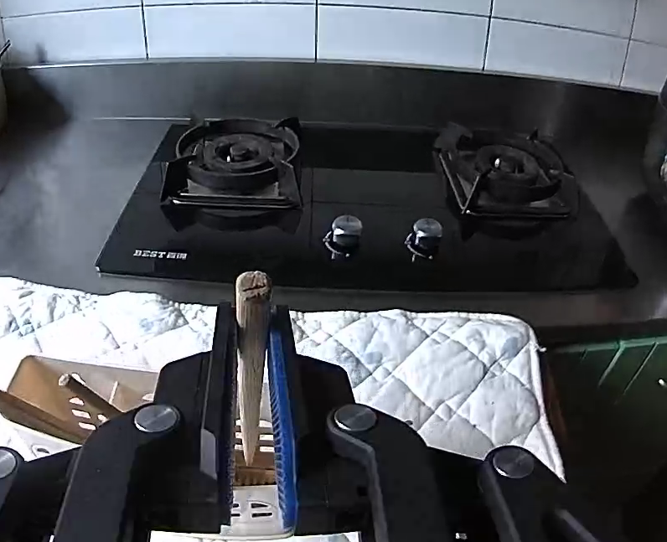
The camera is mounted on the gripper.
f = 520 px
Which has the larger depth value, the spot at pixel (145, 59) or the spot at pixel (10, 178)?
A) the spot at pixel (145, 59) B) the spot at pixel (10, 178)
A
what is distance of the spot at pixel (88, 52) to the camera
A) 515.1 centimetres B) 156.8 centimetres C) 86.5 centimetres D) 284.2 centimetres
C
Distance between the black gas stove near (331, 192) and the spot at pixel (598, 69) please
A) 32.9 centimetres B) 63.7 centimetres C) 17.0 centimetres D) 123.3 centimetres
B
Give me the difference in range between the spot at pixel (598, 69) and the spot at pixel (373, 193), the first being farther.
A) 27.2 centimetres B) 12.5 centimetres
B
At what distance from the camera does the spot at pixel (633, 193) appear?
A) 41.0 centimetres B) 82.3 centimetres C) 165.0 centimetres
B
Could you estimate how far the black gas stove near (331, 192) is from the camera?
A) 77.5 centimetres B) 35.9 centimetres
A
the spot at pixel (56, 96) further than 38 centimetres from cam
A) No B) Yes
B
